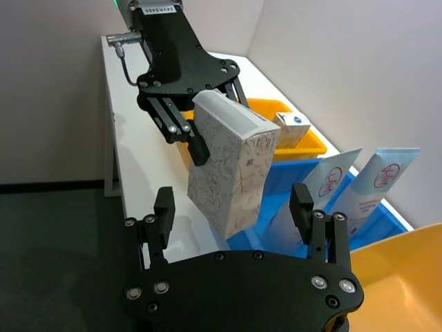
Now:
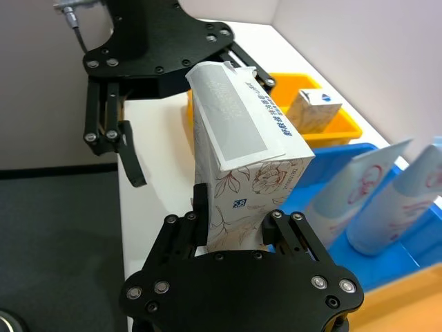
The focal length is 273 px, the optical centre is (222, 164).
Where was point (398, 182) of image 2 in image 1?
[354, 184]
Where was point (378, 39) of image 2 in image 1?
[337, 74]
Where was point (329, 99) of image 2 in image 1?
[300, 121]
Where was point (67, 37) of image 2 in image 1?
[55, 57]
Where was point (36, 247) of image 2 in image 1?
[5, 267]
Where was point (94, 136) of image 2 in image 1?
moved
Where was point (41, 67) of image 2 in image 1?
[25, 84]
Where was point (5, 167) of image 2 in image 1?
out of view
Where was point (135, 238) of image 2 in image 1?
hidden
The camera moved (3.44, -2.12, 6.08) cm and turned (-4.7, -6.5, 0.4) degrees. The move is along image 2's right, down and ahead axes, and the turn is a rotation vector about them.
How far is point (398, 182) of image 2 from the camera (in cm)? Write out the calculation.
Same point in image 1: (354, 184)
Lens distortion: small
With the camera's turn undone = (354, 184) rotated by (4.7, 6.5, -0.4) degrees = (394, 161)
Disparity in y = 161 - 182 = -21 px
Pixels from centre = 161 - 164 = -3 px
Depth = (focal length * move down - pixels from centre * move ahead) / disparity = (273 * (-2.12) - (-3) * 6.08) / (-21) = (-578.76 - (-18.24)) / (-21) = -560.52 / (-21) = 26.7 cm
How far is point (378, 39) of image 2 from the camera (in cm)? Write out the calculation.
Same point in image 1: (337, 74)
Lens distortion: small
With the camera's turn undone = (337, 74) rotated by (4.7, 6.5, -0.4) degrees = (379, 41)
Disparity in y = 41 - 39 = 2 px, too small to triangulate
Estimated depth: about 52.1 cm
